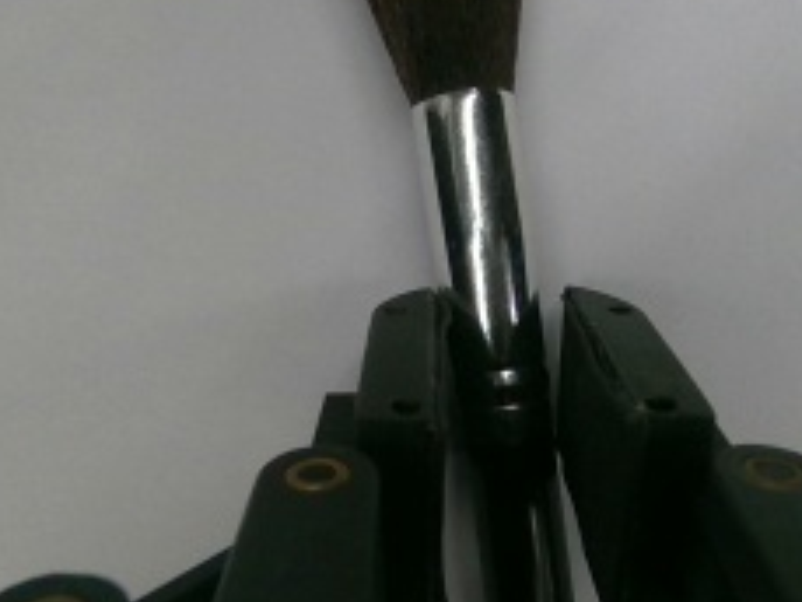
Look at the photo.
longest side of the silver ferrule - 30 mm
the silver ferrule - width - 10 mm
